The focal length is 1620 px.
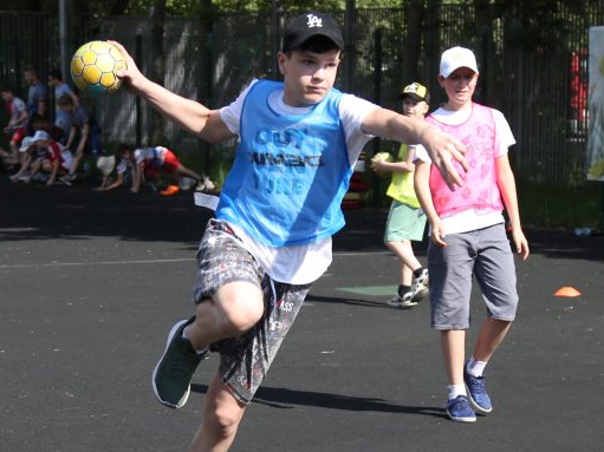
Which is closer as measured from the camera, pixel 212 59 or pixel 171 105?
pixel 171 105

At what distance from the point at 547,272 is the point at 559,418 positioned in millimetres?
6733

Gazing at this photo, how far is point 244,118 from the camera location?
590cm

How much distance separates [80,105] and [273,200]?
2440 cm

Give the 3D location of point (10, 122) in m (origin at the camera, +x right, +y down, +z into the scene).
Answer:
(-5.87, -2.09, 32.54)

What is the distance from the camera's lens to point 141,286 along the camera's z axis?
563 inches

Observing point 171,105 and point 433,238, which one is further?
point 433,238

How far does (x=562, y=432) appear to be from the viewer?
817 cm

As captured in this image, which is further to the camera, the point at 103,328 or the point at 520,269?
the point at 520,269

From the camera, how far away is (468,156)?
8803 millimetres

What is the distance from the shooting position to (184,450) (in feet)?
25.5

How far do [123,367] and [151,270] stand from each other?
17.5 ft

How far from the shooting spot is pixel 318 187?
5837 millimetres

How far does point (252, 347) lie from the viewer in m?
5.71

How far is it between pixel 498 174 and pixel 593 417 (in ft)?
4.68

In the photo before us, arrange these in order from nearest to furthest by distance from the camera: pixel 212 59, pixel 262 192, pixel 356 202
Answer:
pixel 262 192 → pixel 356 202 → pixel 212 59

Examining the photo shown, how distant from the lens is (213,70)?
96.5 ft

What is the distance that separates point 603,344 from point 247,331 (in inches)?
232

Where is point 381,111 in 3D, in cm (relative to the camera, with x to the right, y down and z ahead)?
(28, -40, 570)

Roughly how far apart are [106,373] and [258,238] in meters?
4.37

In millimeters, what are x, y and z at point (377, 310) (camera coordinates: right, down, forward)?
(599, 673, 12774)

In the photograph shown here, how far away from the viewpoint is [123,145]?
2759cm

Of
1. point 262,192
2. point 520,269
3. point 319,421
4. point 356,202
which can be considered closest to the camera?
point 262,192
